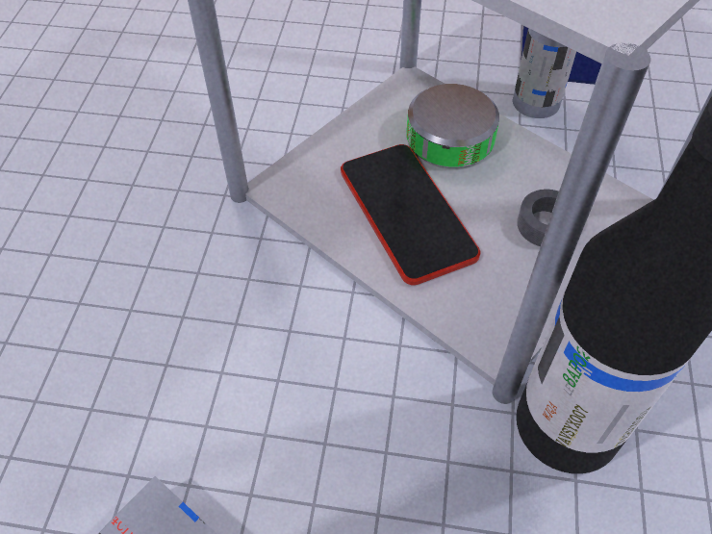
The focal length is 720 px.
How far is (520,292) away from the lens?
587mm

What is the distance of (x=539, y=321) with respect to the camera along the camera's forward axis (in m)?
0.44

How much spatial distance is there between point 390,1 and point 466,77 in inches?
6.19

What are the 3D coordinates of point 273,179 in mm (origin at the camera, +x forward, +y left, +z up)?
(662, 76, 81)

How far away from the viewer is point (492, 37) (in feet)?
2.62

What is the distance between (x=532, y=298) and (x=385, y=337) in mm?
171

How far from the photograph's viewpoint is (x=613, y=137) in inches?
12.51

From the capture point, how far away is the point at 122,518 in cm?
45.6

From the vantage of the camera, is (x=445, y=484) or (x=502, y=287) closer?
(x=445, y=484)

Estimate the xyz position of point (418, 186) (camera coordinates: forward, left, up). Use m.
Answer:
(0.645, -0.056, 0.073)

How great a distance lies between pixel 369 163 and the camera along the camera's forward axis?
0.66 m

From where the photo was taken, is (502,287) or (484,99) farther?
(484,99)

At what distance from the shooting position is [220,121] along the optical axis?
0.58 m

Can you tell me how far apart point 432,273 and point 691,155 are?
0.989 ft

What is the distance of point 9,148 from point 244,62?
256mm

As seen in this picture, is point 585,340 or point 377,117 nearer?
point 585,340

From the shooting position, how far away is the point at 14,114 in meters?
0.73
